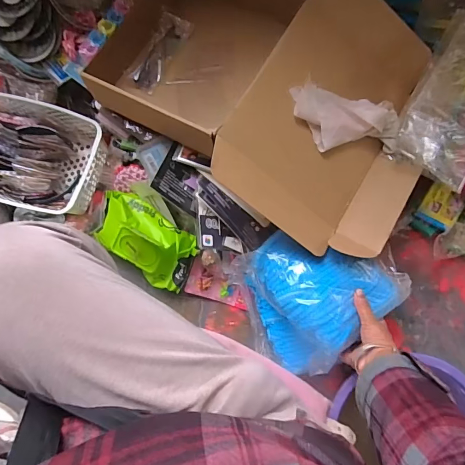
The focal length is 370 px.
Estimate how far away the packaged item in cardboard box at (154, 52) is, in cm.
69.1
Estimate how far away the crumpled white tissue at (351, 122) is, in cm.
61.0
